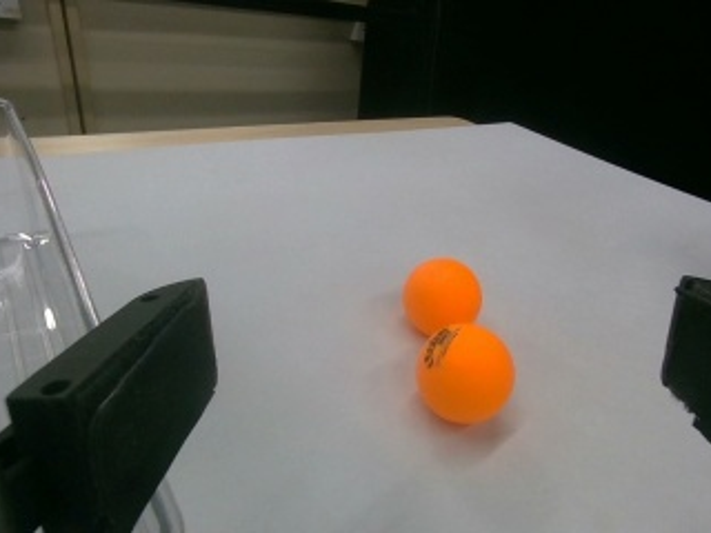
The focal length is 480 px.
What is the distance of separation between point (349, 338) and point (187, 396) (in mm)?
160

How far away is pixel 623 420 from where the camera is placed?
210 mm

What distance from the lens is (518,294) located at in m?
0.29

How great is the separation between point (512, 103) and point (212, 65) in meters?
0.92

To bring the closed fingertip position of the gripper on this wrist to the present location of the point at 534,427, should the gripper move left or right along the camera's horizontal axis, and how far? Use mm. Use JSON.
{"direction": "right", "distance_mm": 59}

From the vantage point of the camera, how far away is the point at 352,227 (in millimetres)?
335

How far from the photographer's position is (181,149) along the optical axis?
1.298 feet

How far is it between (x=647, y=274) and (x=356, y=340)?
9.31 inches

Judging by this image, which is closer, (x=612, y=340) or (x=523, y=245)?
(x=612, y=340)

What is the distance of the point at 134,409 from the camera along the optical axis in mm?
64

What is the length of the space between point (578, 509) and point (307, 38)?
1.71 metres

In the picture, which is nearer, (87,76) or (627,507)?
(627,507)

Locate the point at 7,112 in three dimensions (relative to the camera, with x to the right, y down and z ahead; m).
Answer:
(-0.158, -0.070, 0.230)

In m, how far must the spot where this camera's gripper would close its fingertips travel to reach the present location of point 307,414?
0.10

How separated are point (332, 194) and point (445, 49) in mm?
1097

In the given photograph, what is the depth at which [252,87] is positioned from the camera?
5.272 feet

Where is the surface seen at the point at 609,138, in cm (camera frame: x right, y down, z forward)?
(50.9, -25.6, 92.7)

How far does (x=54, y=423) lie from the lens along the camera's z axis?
0.05 m

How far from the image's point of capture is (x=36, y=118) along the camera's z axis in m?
1.32

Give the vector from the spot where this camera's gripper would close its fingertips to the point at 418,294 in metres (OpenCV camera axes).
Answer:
(0.013, 0.006, 0.117)

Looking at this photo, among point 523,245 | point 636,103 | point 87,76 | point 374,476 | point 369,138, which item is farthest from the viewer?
point 87,76

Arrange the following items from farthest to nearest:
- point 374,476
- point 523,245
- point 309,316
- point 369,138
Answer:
point 369,138 > point 523,245 > point 309,316 > point 374,476

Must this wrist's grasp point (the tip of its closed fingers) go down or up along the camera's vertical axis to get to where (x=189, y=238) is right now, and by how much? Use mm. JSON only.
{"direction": "up", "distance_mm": 24}

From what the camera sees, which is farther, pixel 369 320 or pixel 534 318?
pixel 534 318

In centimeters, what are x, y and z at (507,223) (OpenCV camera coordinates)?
(12.2, -3.5, 37.7)

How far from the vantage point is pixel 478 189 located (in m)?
0.43

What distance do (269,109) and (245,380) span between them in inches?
63.30
